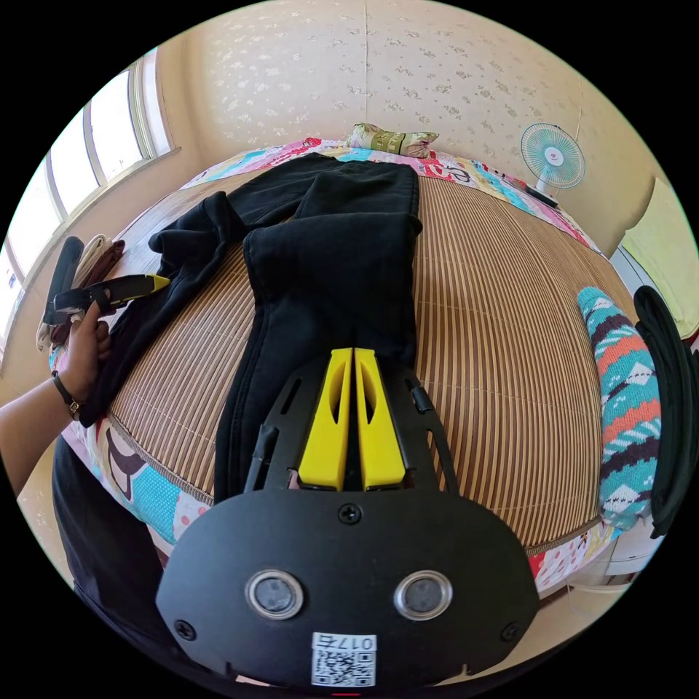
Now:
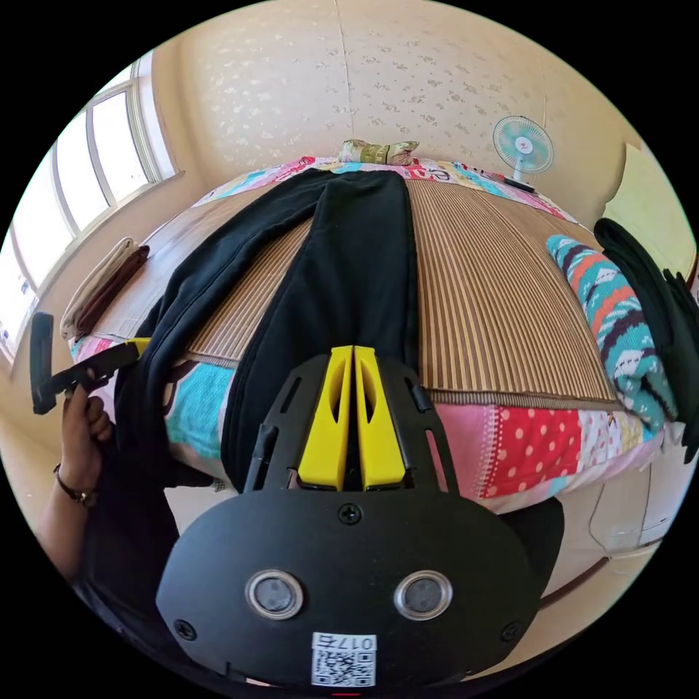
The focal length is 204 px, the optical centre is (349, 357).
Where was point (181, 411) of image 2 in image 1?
[141, 503]
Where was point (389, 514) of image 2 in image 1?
on the gripper
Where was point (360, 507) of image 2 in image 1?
on the gripper
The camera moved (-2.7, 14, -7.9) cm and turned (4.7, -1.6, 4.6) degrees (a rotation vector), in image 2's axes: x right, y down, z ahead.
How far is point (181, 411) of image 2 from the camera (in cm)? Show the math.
Same point in image 1: (141, 503)
Lens distortion: too large to triangulate
Estimated depth ≈ 19.5 cm
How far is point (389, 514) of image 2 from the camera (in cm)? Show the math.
Same point in image 1: it moves with the camera, so can't triangulate
Estimated depth ≈ 4.6 cm
